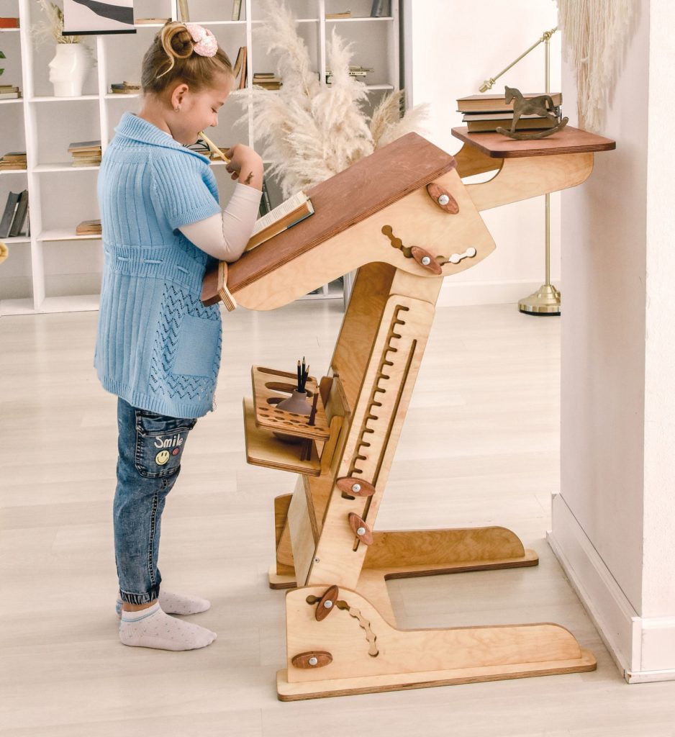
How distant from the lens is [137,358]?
1943 millimetres

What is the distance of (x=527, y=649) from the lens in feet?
6.80

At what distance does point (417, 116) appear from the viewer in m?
4.69

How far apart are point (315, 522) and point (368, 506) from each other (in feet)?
0.64

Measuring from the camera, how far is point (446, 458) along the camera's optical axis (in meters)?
3.24

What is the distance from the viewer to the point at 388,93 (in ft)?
18.6

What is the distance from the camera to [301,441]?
2.14 metres

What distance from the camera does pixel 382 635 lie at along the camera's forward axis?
6.68 ft

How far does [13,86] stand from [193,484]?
11.1 ft

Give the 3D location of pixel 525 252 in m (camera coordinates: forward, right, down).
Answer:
(5.36, 1.00, -0.62)

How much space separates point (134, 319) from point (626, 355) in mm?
974

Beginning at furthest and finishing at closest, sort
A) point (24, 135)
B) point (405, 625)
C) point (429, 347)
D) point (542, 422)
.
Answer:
point (24, 135)
point (429, 347)
point (542, 422)
point (405, 625)

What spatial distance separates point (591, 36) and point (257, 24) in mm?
3991

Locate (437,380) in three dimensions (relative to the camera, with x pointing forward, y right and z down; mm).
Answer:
(4059, 406, 48)

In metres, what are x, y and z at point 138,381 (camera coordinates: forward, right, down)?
(1.94, -0.39, 0.03)

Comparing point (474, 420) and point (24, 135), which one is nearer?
point (474, 420)

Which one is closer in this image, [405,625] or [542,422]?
[405,625]

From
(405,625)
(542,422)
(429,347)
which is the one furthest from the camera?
(429,347)

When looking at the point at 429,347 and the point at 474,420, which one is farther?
the point at 429,347

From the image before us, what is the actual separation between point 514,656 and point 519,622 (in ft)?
0.69

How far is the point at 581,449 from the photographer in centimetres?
238

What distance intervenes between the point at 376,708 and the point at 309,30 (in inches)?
179

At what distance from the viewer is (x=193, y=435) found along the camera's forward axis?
3564 millimetres
